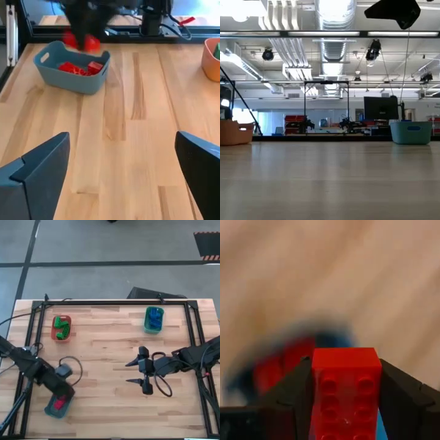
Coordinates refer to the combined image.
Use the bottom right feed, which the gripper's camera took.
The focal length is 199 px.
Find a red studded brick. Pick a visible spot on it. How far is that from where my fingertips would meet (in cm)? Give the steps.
Where the fingertips would meet: at (344, 366), depth ≈ 11.0 cm
Red studded brick: at (346, 394), depth ≈ 8.6 cm
Forward = object depth - fingertip depth = 8.6 - 11.0 = -2.4 cm
Right of the fingertips ≈ -0.1 cm
Down from the fingertips ≈ 0.8 cm
Total distance = √(forward² + right² + down²) = √((-2.4)² + (-0.1)² + 0.8²) = 2.5 cm
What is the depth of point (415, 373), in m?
0.26
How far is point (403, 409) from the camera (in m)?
0.07
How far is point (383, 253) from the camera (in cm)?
21.6
